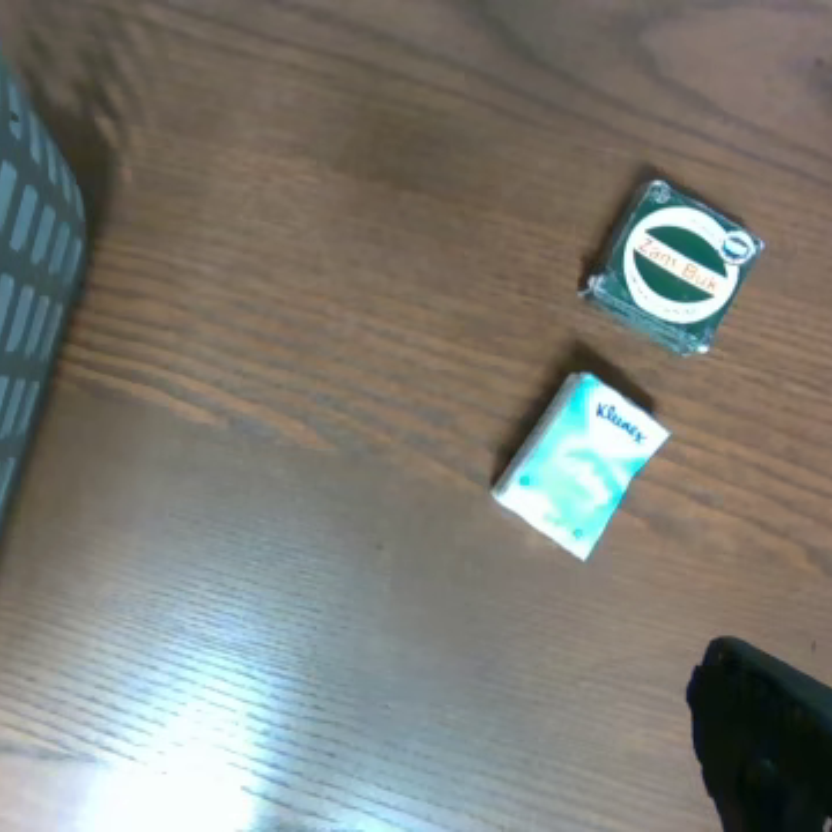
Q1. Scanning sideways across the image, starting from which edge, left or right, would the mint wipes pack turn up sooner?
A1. right

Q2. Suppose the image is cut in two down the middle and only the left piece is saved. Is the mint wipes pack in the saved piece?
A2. no

